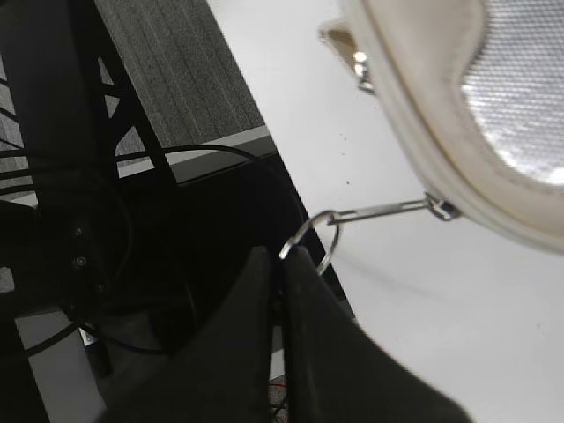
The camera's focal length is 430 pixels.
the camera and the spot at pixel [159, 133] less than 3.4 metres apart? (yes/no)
Yes

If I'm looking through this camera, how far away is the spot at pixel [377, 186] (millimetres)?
Approximately 279 millimetres

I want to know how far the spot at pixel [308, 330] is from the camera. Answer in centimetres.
Approximately 8.0 centimetres

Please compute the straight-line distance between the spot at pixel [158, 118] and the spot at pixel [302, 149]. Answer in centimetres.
Approximately 137.2 centimetres

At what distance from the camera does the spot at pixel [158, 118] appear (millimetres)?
Approximately 1576 millimetres

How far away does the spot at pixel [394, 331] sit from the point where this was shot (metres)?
Approximately 0.277 metres

